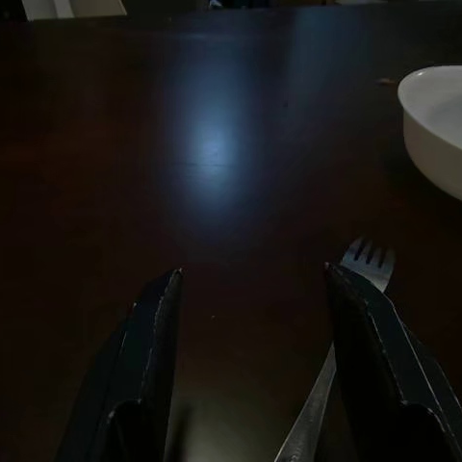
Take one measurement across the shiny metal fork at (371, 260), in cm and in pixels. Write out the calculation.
Actual size ≈ 2.6 cm
Edge pixels: (350, 247), (391, 273)
Size in pixels = √((391 − 350)² + (273 − 247)²) = 49 px
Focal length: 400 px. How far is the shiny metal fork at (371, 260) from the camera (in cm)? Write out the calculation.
Distance = focal length × actual size / size in pixels = 400 × 2.6 / 49 = 21.2 cm
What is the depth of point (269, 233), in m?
0.239
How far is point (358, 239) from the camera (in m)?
0.236
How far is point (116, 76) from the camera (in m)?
0.399
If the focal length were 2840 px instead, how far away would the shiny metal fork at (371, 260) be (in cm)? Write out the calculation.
Distance = focal length × actual size / size in pixels = 2840 × 2.6 / 49 = 150.7 cm
